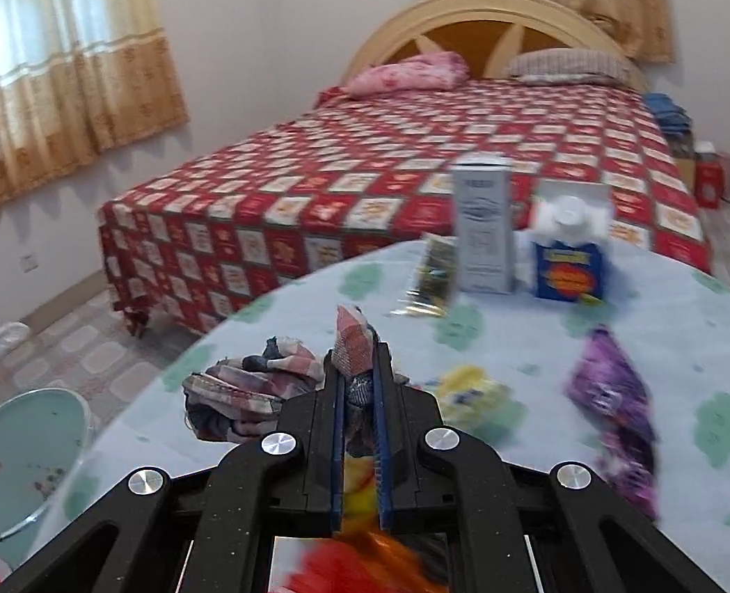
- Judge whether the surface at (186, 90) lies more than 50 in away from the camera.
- yes
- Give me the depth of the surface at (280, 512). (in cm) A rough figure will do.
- 7 cm.
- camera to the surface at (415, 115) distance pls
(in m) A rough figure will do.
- Around 1.47 m.
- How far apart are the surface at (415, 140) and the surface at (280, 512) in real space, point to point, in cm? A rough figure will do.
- Close to 111 cm.
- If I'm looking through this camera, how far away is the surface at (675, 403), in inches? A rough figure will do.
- 10 in from the camera.
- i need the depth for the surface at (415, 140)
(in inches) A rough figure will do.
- Close to 42 in.
